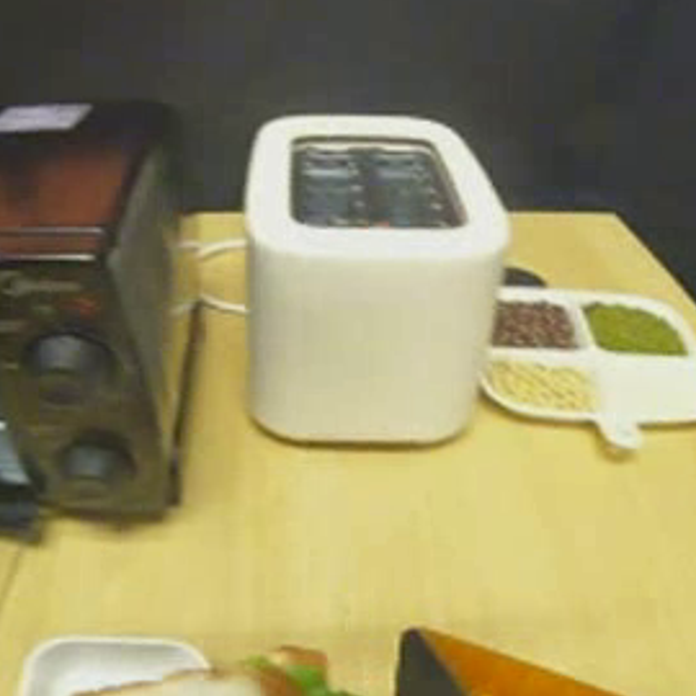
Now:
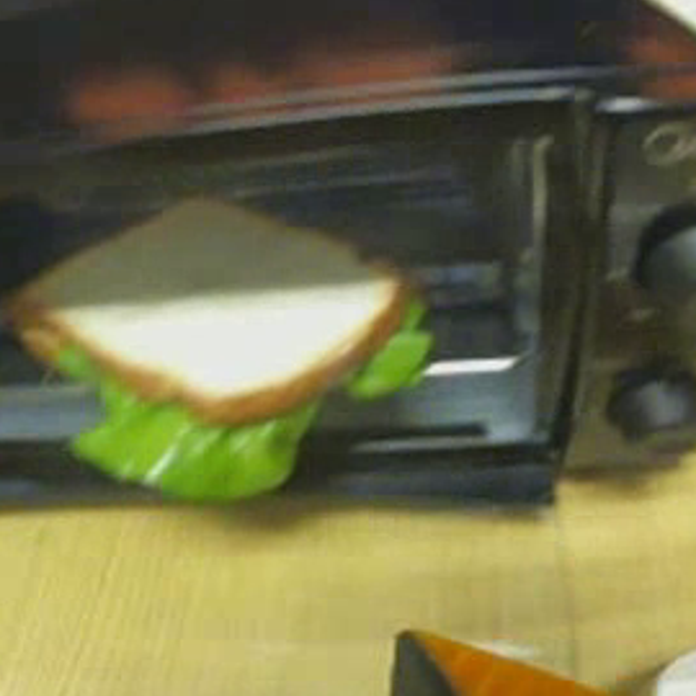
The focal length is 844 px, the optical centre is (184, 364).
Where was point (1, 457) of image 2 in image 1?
out of view
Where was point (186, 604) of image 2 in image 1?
out of view
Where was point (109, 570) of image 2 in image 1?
out of view
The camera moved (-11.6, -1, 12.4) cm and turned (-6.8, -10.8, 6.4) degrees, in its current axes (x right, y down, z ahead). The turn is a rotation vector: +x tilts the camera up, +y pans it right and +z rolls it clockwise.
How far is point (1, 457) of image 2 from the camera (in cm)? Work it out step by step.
Match in image 1: out of view, so can't triangulate
Depth by eye ~ 36.0 cm
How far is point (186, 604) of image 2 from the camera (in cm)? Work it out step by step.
Match in image 1: out of view, so can't triangulate
Depth by eye ~ 30.9 cm
